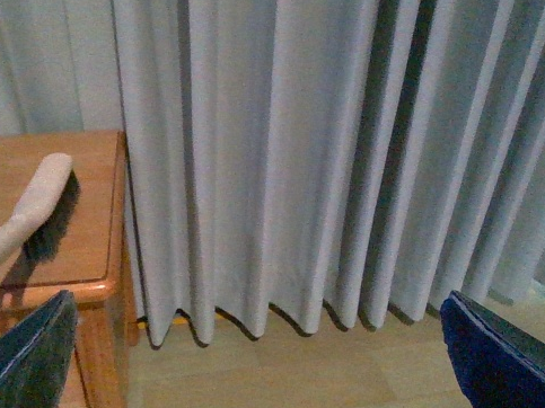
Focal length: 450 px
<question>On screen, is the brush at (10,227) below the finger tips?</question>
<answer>no</answer>
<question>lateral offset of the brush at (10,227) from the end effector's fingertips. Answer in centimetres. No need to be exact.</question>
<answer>18 to the left</answer>
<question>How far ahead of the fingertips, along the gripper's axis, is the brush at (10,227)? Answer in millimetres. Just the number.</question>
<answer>241</answer>
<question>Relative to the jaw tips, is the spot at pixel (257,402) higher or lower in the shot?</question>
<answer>lower</answer>
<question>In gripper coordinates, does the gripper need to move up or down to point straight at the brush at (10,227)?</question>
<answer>down</answer>
